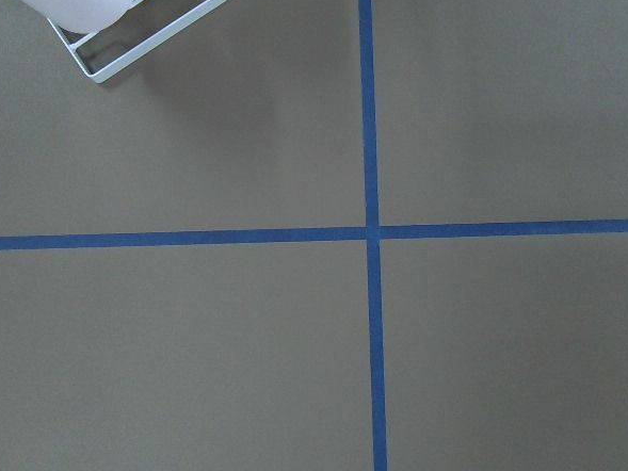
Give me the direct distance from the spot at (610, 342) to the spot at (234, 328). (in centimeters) Roughly 27.8 cm.
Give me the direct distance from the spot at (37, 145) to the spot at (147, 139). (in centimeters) Roughly 8.3 cm.
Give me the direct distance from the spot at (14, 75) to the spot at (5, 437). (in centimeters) Roughly 27.2 cm.
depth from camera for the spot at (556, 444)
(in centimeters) Roughly 36.6 cm.
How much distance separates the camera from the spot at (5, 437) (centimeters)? Roughly 36.6 cm.
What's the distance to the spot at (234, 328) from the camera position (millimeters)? Roughly 368 mm.
